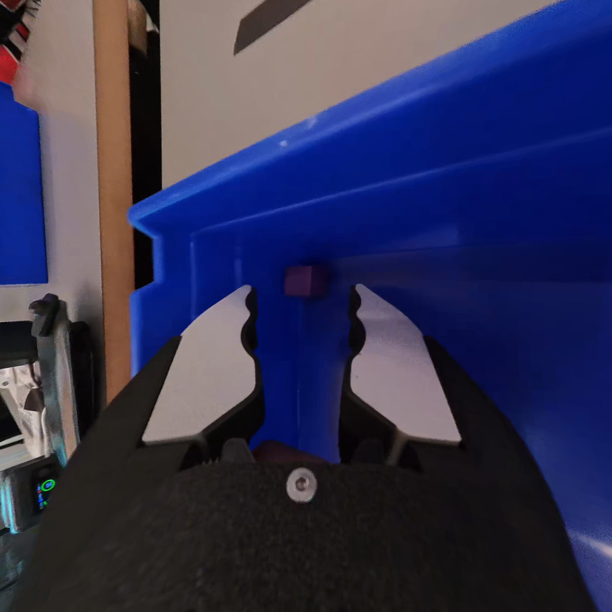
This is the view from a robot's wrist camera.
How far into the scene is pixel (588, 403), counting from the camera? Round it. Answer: About 10 centimetres.
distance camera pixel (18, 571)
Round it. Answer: About 239 centimetres.
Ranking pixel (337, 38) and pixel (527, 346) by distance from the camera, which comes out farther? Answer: Pixel (337, 38).
